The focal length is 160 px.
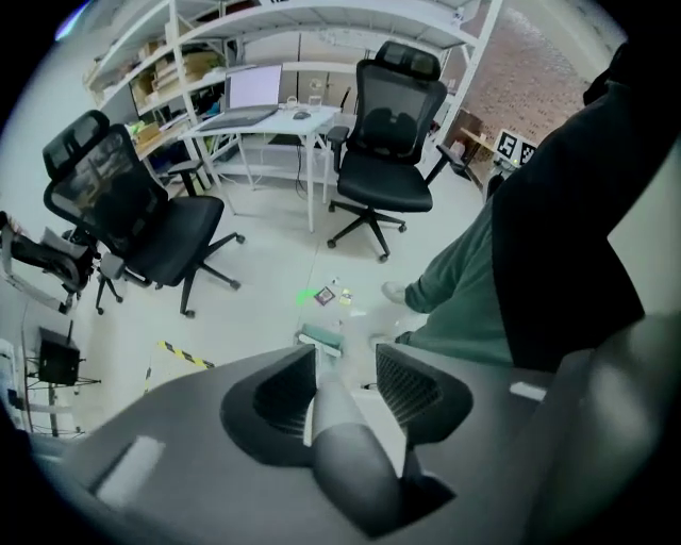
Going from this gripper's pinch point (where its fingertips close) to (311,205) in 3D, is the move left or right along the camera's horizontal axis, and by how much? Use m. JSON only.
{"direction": "left", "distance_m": 0.204}

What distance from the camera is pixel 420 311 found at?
0.771 meters

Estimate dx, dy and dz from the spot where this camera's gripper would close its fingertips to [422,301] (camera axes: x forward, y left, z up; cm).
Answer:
(58.9, -36.9, -9.9)

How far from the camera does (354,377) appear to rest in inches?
30.96

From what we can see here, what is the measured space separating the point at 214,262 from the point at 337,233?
0.933 meters

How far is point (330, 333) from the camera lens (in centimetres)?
87.7

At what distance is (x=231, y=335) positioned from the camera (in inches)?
30.72

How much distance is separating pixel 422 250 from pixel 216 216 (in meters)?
1.430

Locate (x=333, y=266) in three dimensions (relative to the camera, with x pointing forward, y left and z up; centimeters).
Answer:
(107.4, 6.0, 1.8)

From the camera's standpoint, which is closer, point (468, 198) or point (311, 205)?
point (311, 205)

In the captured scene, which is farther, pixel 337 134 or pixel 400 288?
pixel 400 288

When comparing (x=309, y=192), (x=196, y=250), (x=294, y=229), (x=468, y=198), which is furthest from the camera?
(x=468, y=198)

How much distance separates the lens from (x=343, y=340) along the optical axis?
2.862 feet

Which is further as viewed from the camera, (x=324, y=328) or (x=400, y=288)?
(x=400, y=288)

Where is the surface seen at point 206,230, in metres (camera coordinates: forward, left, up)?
(0.603, 0.627, 0.180)

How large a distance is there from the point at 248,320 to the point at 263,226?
71.5 cm

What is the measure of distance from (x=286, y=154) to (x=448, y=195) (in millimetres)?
1994

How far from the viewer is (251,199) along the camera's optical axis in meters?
1.271

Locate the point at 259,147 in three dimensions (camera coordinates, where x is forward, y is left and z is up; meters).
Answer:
(1.396, 0.916, 1.342)

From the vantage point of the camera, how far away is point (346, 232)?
1.097 metres

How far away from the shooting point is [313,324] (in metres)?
0.890

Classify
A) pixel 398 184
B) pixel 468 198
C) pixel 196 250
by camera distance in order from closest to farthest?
pixel 196 250
pixel 398 184
pixel 468 198

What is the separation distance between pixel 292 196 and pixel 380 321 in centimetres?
126.3

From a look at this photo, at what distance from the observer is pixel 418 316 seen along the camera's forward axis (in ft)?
3.259

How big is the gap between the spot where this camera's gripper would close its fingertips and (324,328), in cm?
83.6

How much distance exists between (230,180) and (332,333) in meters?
1.749

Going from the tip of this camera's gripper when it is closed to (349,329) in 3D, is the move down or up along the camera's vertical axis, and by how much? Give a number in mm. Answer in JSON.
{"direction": "down", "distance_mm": 300}
